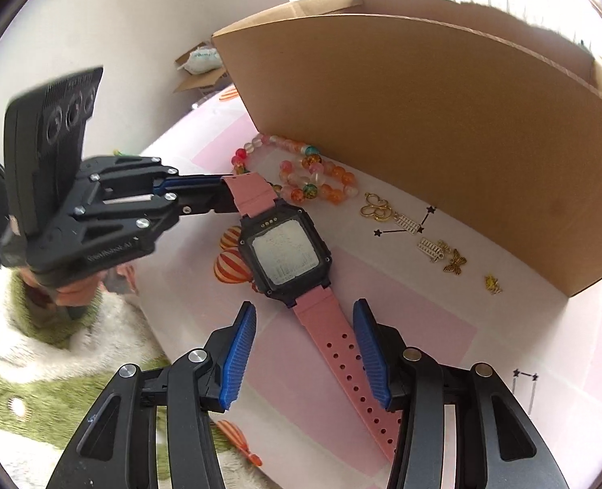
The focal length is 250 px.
Give the 3D distance separating the point at <174, 150> and the point at <187, 123>. Report lengths in inches. Just the number.
=> 2.1
How far from the camera would you say the point at <178, 167> is (inches)? Just the number.
=> 8.2
What is the true 3D distance from the point at <178, 167> to the point at <184, 186> (inches)? Just the number.
=> 4.1
If I drew a straight line from the point at <111, 222> to the point at <203, 143>, how long would it be (inches)? Just the number.
=> 6.5
What's the depth to the point at <187, 123> (inches)? Just the number.
=> 10.1
Order the point at <111, 222> and the point at <157, 147> by distance to the camera: which is closest?
=> point at <111, 222>
What's the depth of the point at <174, 150> in this frame (inches)? Just the number.
=> 9.0
